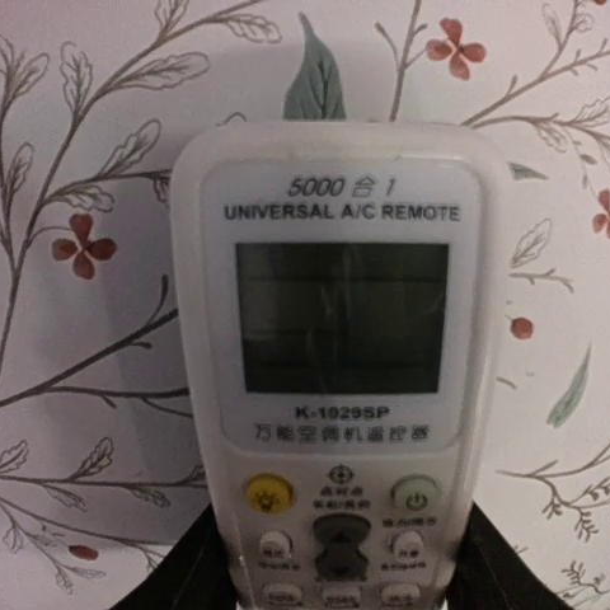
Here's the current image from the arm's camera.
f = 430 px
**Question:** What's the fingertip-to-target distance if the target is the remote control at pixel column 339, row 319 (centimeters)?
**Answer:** 6.1

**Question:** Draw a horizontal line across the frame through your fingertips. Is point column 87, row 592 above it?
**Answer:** no

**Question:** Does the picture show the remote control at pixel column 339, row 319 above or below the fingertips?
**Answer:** above

